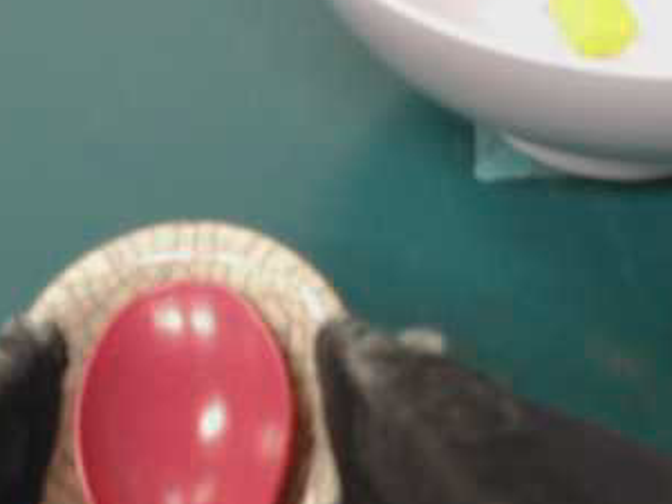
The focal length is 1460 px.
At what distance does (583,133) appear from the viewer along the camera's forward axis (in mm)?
254

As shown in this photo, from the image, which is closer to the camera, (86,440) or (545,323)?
(86,440)

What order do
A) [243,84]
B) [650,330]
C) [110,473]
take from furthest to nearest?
1. [243,84]
2. [650,330]
3. [110,473]

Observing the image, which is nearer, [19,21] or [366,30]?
[366,30]

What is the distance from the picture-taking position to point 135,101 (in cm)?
33.3

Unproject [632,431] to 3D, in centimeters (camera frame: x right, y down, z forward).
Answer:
(5.4, 3.3, 27.1)

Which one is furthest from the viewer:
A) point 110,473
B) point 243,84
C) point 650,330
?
point 243,84

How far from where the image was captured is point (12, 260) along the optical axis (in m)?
0.302

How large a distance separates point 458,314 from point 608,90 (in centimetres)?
6.8

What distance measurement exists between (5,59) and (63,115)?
0.025 metres

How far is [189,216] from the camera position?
1.014 feet

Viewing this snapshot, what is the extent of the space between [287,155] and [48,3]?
81mm

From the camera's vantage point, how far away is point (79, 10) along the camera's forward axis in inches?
13.97

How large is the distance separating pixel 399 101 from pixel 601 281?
65 millimetres

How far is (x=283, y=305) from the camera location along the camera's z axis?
26.1 cm

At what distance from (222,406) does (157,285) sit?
29mm

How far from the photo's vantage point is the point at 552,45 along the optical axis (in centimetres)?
32.0

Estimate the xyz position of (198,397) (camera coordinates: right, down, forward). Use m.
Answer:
(-0.024, 0.025, 0.253)

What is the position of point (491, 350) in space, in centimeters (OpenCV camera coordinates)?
(3.0, 1.9, 28.4)

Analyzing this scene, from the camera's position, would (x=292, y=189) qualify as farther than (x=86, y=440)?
Yes

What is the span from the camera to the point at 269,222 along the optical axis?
307mm

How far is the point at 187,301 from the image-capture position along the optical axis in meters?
0.264

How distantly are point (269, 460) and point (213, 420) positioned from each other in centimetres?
1.5
